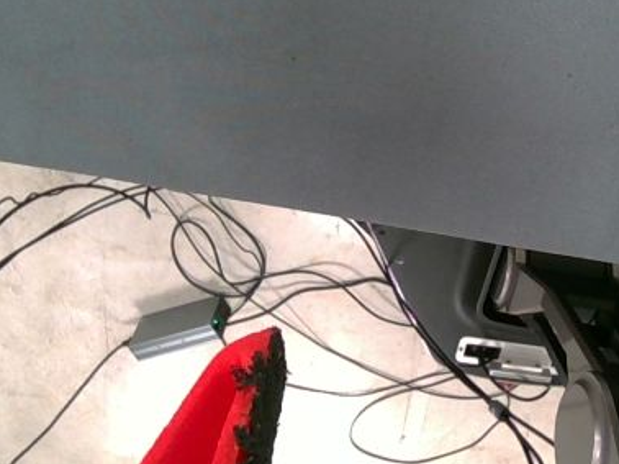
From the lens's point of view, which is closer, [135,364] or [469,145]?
[469,145]

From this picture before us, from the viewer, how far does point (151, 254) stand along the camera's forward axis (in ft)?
4.687

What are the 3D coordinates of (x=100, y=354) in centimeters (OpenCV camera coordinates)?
(-49.5, 29.4, 162.4)

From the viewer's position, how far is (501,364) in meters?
1.024

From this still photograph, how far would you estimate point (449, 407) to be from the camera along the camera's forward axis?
62.87 inches

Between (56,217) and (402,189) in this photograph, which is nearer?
(402,189)

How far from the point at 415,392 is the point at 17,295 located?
0.951 m

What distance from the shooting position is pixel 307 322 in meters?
1.482

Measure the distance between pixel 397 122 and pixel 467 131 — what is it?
0.026 meters

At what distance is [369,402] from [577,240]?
143.4 cm

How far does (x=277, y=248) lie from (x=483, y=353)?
51.6 centimetres

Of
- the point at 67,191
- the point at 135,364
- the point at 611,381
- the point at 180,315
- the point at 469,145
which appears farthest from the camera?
the point at 135,364

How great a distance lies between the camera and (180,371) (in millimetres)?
1624

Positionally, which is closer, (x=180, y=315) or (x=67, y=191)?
(x=67, y=191)

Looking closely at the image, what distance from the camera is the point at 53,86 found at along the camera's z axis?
23.9 cm

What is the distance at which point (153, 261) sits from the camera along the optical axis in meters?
1.437

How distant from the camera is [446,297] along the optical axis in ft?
3.235

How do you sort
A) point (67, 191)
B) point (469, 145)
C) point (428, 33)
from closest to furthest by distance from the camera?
point (428, 33) < point (469, 145) < point (67, 191)

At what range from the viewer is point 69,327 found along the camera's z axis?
1581 millimetres

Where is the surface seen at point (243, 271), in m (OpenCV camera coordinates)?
(-0.139, 0.084, 1.421)

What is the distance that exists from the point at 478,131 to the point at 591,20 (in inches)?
2.14

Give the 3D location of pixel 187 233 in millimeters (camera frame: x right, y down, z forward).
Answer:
(-250, 2, 1383)

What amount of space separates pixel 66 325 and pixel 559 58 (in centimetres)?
154.2
